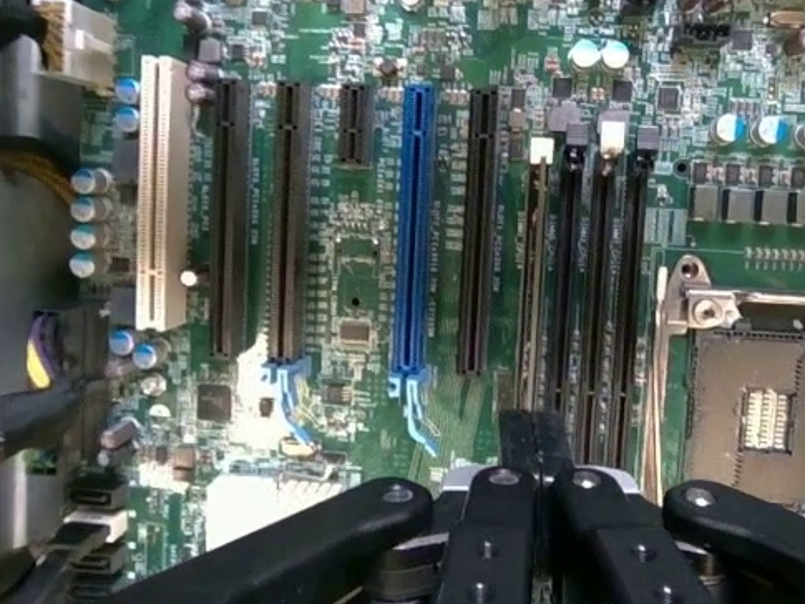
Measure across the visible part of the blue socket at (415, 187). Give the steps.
Real size ≈ 9.1 cm
Edge pixels: (407, 377), (420, 84)
Size in pixels = √((420 - 407)² + (377 - 84)²) = 293 px
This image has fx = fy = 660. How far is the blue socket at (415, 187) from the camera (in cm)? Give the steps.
Distance = focal length · real size / size in pixels = 660 · 9.1 / 293 = 20.5 cm
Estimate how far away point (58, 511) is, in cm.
21.8
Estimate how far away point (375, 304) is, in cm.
21.4
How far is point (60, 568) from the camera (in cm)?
20.0
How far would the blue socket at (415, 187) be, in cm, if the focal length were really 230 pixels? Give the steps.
Distance = focal length · real size / size in pixels = 230 · 9.1 / 293 = 7.1 cm
